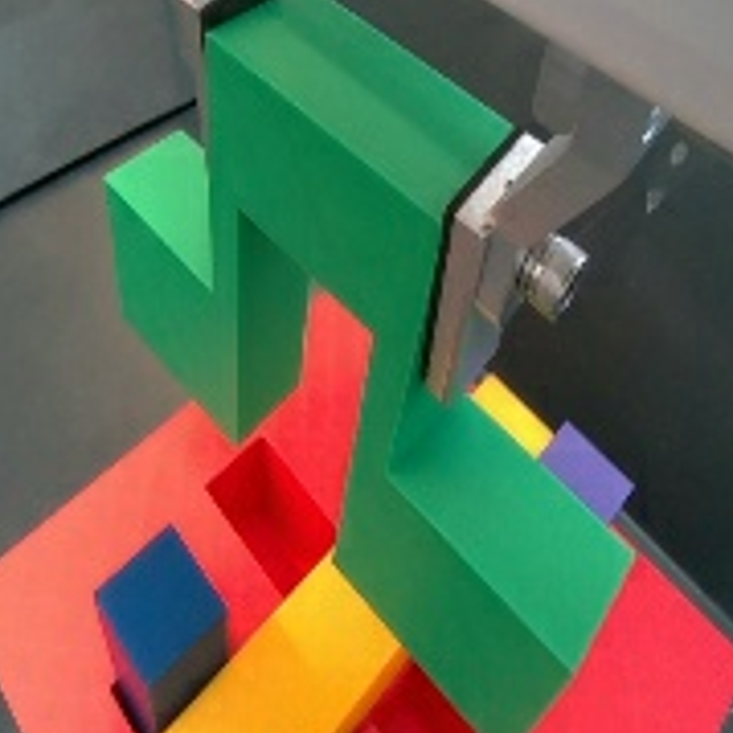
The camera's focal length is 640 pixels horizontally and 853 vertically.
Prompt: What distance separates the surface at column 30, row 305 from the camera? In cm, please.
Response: 38 cm.

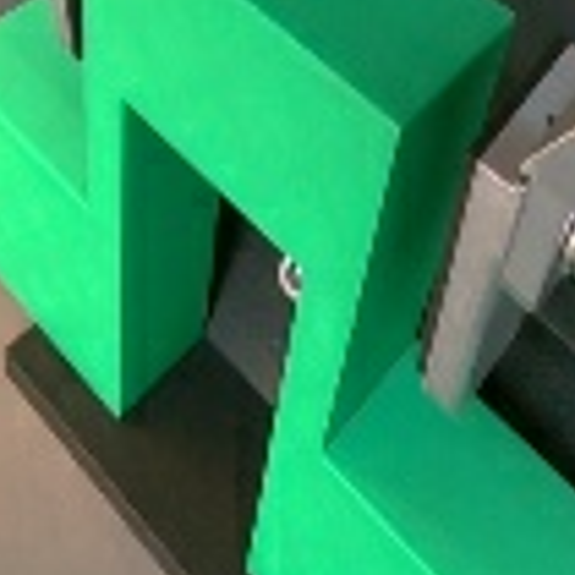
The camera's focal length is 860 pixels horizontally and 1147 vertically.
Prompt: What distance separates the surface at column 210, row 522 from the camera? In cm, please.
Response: 19 cm.

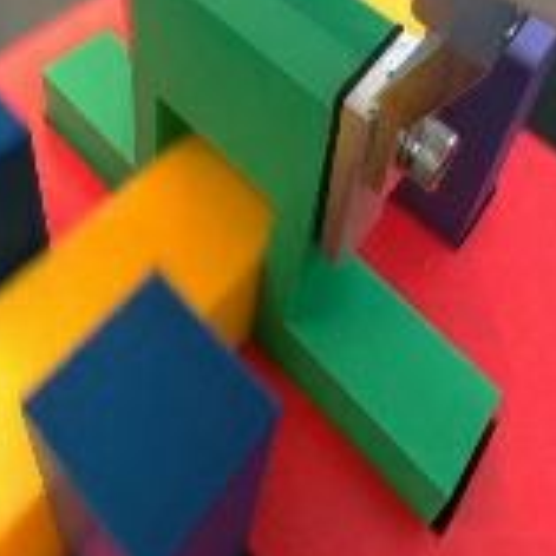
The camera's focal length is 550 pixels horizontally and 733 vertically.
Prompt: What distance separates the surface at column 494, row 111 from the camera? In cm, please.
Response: 16 cm.

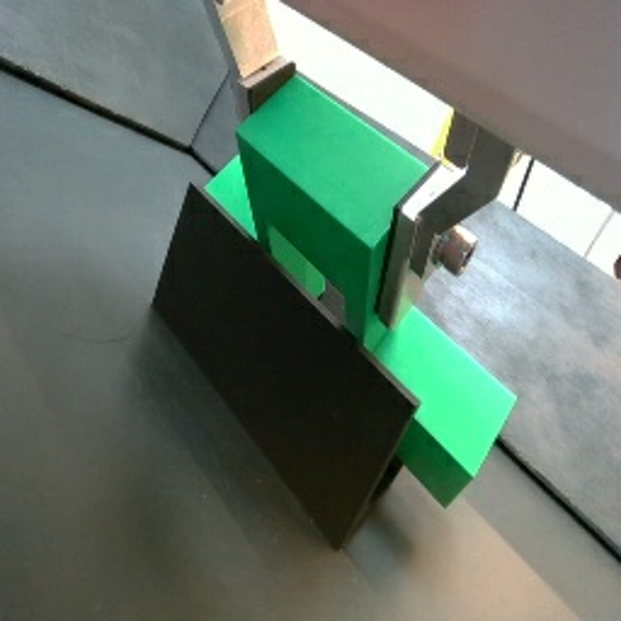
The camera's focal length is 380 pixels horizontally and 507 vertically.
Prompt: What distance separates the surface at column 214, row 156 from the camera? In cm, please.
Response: 49 cm.

